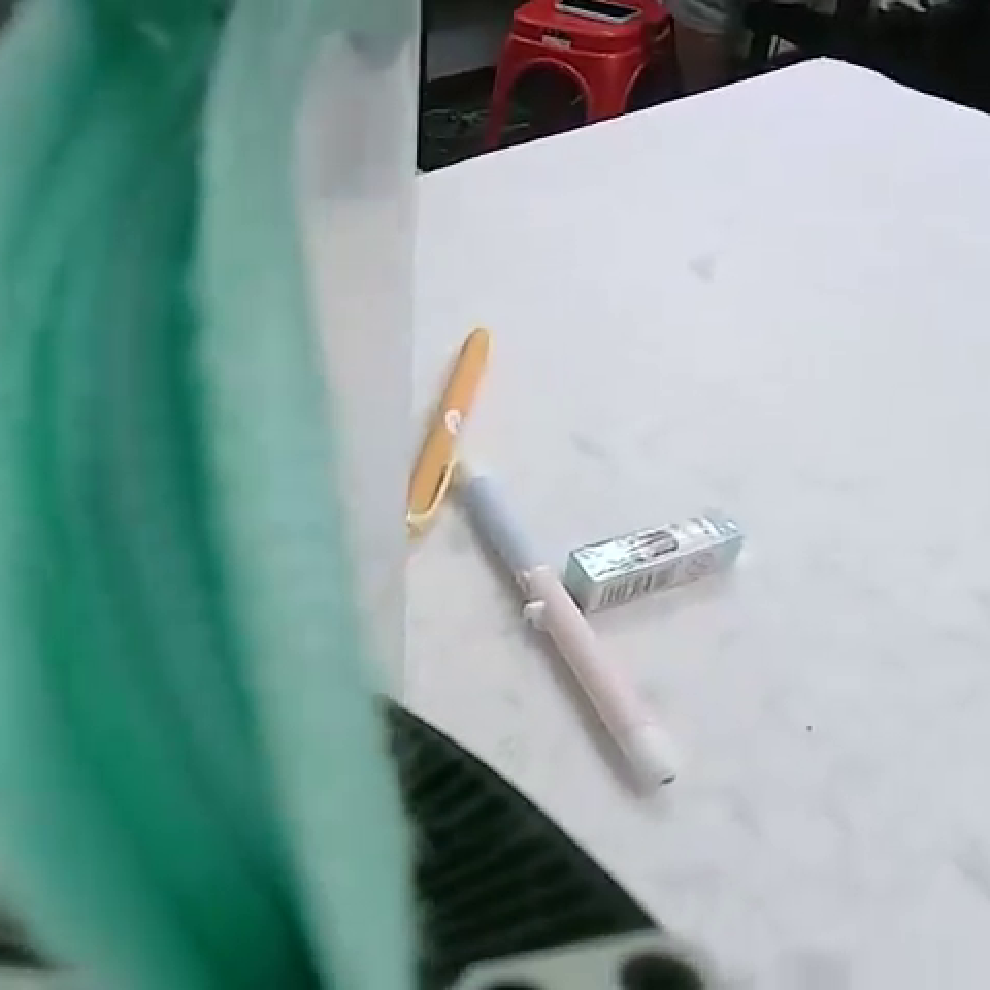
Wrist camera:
Measured from the camera, the farther of the red stool and the yellow pen is the red stool.
The physical length of the small box comes to roughly 6 centimeters.
Measured across, the small box comes to 2 centimeters.
